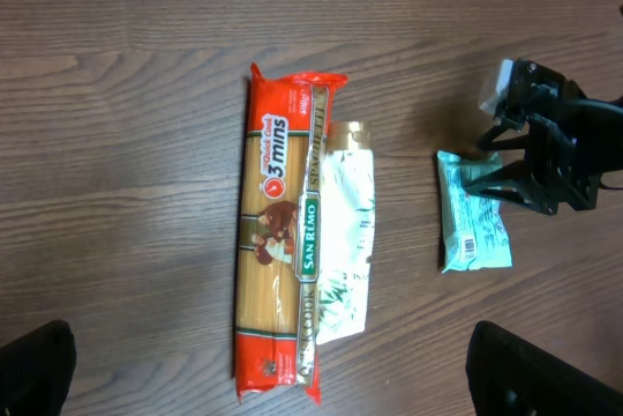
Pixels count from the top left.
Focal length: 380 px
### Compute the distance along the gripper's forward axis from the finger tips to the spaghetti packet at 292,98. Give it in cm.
About 27.2 cm

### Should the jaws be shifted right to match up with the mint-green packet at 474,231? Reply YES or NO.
YES

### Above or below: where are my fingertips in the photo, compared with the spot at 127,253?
Below

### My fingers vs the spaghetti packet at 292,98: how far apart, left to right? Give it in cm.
2.5 cm to the right

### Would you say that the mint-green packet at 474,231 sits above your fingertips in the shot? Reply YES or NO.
YES

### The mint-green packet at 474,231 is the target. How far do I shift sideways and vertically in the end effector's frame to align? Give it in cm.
22.8 cm to the right, 12.8 cm down

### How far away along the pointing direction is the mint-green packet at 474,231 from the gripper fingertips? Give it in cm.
About 28.2 cm

